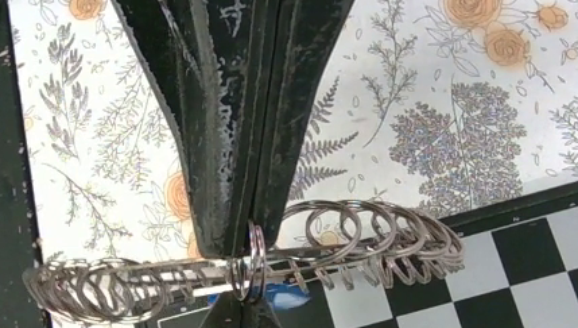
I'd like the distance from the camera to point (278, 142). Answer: Roughly 11.5 cm
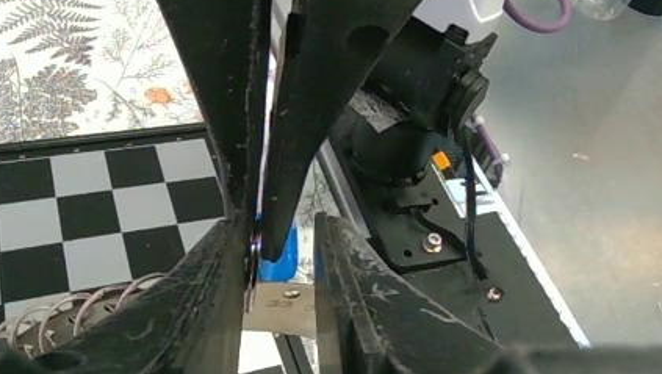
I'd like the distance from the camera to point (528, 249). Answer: Roughly 51.1 cm
